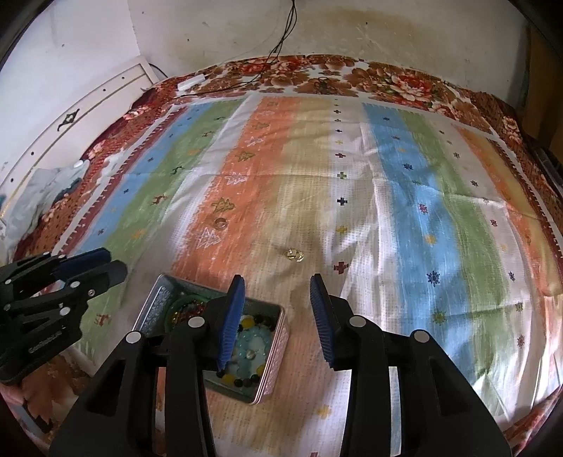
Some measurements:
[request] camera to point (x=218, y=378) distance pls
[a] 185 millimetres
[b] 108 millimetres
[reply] [a] 185 millimetres
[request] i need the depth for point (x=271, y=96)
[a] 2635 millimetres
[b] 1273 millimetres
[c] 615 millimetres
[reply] [c] 615 millimetres
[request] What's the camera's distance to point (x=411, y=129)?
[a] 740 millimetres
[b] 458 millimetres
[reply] [b] 458 millimetres
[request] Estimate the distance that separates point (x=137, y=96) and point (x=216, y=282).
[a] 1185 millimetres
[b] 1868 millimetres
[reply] [a] 1185 millimetres
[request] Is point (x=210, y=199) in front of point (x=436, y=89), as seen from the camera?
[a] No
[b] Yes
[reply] [b] Yes
